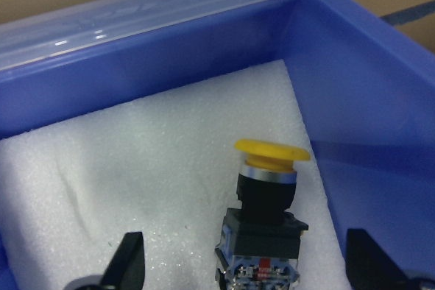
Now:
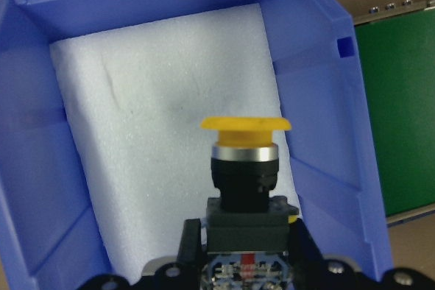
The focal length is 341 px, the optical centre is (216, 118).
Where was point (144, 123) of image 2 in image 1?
hidden
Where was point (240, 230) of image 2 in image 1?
moved
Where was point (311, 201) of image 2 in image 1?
out of view
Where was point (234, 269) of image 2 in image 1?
moved
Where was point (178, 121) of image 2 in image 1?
[182, 246]
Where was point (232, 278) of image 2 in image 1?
moved
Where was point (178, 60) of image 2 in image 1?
[175, 154]
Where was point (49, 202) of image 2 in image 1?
out of view
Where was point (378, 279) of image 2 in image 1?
out of view
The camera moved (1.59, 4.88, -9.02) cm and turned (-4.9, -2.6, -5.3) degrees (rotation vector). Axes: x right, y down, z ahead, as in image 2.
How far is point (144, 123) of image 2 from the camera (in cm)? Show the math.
Match in image 1: hidden, so can't triangulate
Depth ≈ 27.5 cm
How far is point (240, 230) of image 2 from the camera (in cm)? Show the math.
Match in image 1: it moved, so can't triangulate
Depth ≈ 13.0 cm
